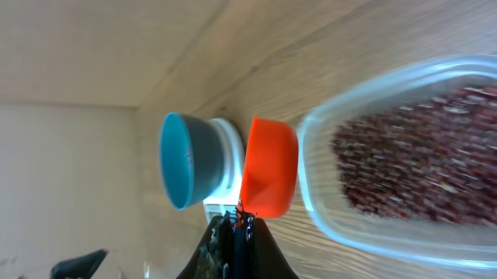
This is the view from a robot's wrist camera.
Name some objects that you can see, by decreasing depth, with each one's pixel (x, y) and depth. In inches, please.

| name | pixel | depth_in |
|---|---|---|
| white plastic object | [227, 193] | 17.2 |
| blue cup | [191, 157] | 14.3 |
| dark red beans | [434, 159] | 7.0 |
| clear plastic container | [447, 245] | 6.9 |

